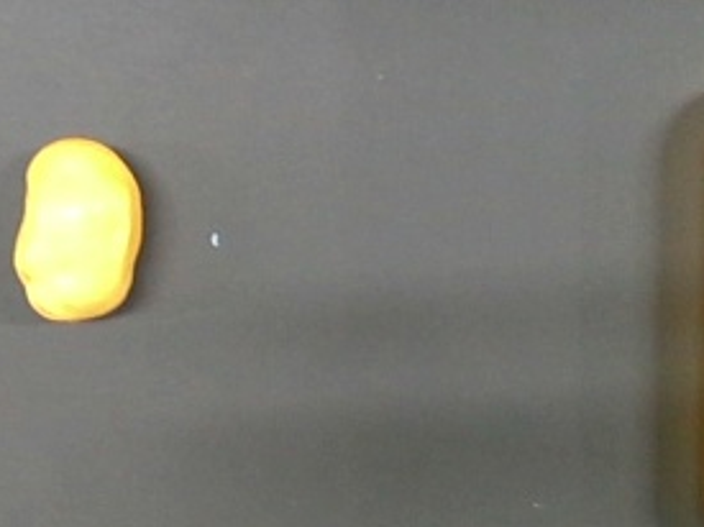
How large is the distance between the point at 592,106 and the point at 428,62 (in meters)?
0.090

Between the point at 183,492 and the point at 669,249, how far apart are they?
29.8 cm

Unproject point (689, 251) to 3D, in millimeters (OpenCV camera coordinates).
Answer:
(179, -6, 572)

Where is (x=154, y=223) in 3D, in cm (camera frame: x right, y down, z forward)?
(-10.7, -2.1, 53.0)

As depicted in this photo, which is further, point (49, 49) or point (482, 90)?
point (482, 90)

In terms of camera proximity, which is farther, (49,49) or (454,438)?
(454,438)

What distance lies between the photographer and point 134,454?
54.8 cm

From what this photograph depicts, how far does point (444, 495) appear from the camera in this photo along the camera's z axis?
1.892 feet

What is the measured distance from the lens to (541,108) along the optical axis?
1.800 feet

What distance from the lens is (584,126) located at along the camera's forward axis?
0.553 m

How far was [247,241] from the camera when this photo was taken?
1.766 ft

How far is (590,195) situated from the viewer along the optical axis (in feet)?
1.837

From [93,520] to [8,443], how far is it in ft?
0.215

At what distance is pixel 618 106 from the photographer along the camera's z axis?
554 millimetres

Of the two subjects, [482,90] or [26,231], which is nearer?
[26,231]

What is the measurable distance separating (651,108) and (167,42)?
0.258m

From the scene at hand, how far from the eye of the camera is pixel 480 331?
56.4 cm

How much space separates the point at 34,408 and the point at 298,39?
24.8 centimetres

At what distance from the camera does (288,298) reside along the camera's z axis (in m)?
0.546

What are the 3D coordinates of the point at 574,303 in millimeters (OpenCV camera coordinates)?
(118, 22, 568)

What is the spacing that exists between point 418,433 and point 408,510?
0.045m
